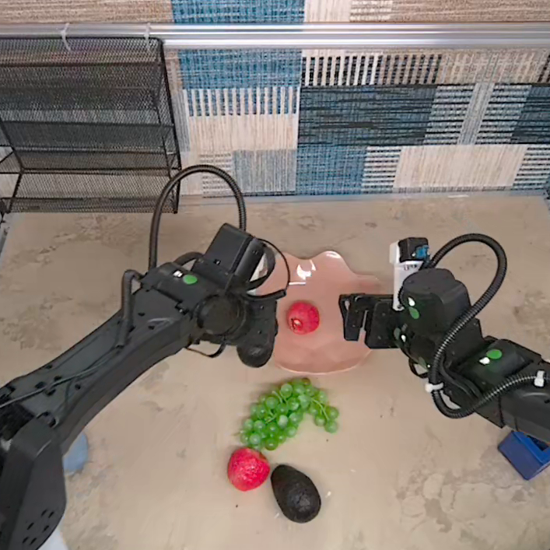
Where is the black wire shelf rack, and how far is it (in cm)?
(54, 131), 114.1 cm
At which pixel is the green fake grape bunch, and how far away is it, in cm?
(278, 413), 89.0 cm
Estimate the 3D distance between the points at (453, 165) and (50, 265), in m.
0.839
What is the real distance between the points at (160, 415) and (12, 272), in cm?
42.3
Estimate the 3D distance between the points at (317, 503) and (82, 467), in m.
0.351
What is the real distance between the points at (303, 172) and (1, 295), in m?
0.639
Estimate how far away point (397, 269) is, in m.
0.761
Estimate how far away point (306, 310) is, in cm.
99.6
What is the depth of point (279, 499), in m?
0.822
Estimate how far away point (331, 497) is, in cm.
85.6
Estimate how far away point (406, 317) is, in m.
0.736
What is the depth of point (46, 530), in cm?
49.2
